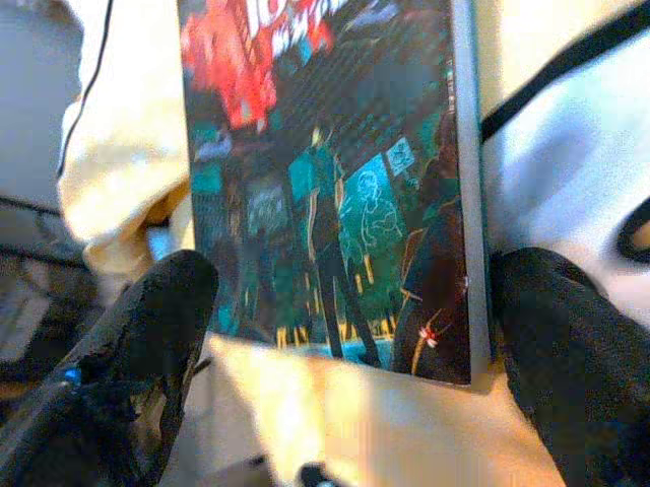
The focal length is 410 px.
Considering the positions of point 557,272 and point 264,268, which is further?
point 264,268

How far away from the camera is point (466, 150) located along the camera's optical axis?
82 millimetres

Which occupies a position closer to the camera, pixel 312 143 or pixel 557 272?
pixel 557 272

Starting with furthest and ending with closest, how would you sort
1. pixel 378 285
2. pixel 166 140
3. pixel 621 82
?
1. pixel 166 140
2. pixel 378 285
3. pixel 621 82

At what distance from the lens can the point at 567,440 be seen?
6.8cm

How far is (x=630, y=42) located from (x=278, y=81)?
88 mm

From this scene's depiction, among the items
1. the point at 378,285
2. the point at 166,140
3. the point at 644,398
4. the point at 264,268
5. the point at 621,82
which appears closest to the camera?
the point at 644,398

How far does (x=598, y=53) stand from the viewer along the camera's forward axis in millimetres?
79

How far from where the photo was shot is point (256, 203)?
0.144m

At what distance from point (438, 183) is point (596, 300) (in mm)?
35

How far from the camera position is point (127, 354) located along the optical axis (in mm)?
63

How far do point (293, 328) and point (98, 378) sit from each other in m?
0.080

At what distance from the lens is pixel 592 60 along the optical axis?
8.0 cm

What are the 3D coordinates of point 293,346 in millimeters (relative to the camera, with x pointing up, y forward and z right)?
(-35, 136, -10)

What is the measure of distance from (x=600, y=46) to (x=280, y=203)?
0.090 metres

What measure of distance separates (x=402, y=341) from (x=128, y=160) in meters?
0.201

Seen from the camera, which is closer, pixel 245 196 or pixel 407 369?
pixel 407 369

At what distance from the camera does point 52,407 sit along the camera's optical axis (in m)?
0.054

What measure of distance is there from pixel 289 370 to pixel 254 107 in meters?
0.103

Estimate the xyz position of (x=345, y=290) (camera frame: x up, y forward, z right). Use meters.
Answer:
(-0.014, 0.112, 0.006)

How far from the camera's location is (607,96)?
0.080m

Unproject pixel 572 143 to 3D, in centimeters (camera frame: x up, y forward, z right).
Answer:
(2.0, 8.5, 5.2)

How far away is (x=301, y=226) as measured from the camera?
0.125 m
